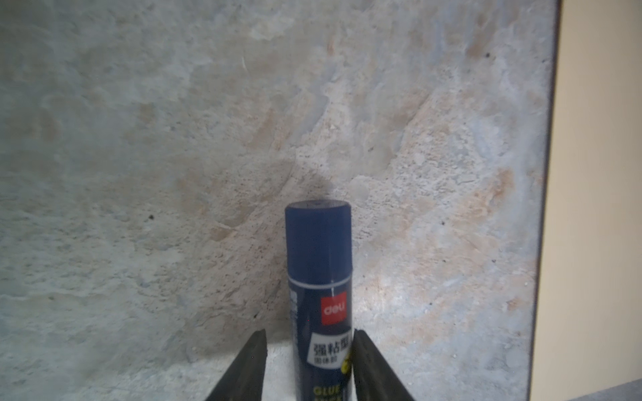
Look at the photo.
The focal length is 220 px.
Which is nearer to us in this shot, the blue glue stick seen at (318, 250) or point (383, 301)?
the blue glue stick seen at (318, 250)
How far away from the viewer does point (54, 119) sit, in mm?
81 mm
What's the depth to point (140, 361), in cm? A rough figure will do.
10 cm
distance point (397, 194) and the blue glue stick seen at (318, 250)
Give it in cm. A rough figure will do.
5 cm
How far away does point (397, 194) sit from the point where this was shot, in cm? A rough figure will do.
10 cm
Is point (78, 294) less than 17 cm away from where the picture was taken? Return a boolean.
true
